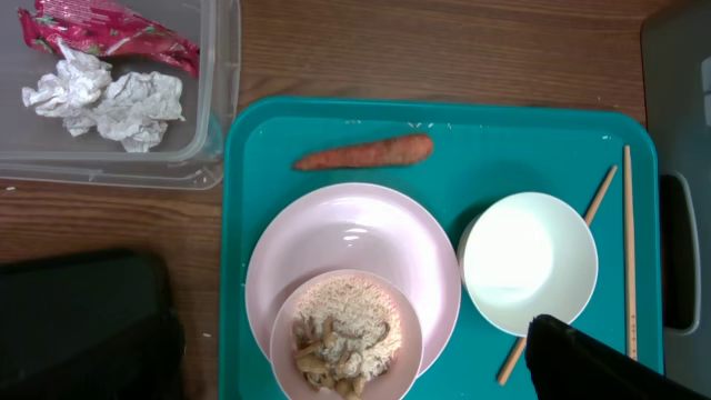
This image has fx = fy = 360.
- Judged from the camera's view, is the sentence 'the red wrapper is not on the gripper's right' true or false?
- true
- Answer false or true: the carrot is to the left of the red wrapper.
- false
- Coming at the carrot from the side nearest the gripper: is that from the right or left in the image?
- left
